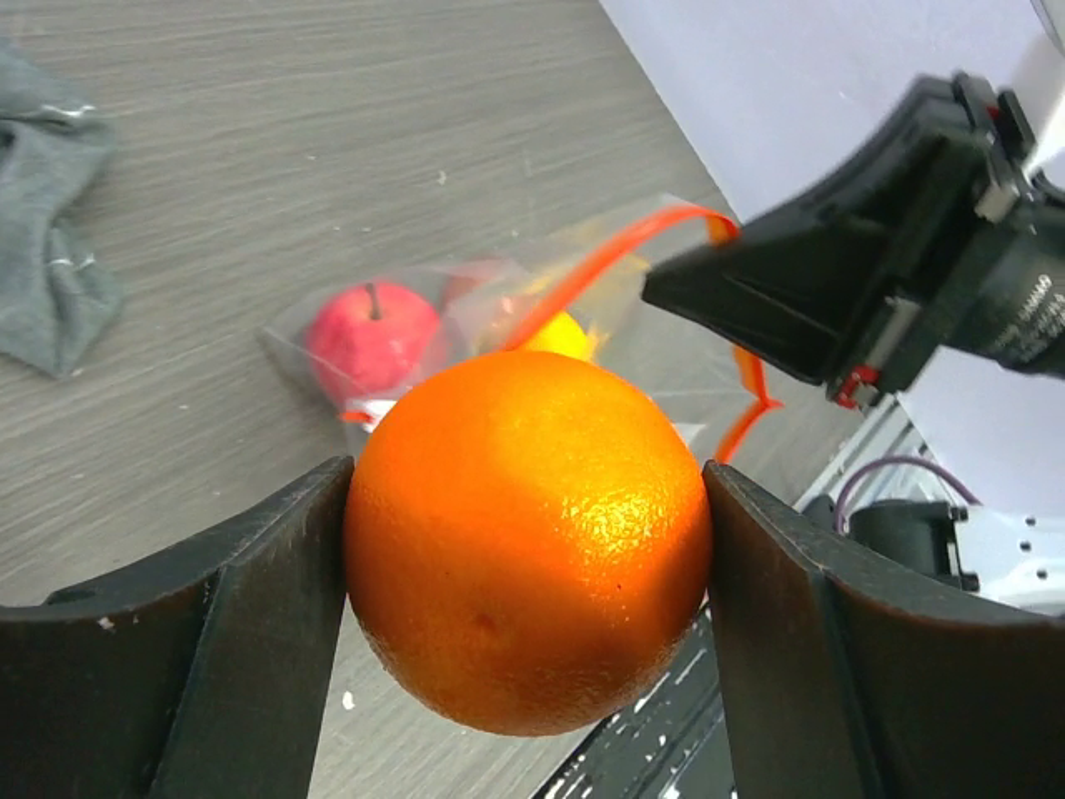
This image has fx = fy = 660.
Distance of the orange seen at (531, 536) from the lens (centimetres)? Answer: 10.3 cm
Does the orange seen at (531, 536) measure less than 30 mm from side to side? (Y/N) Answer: N
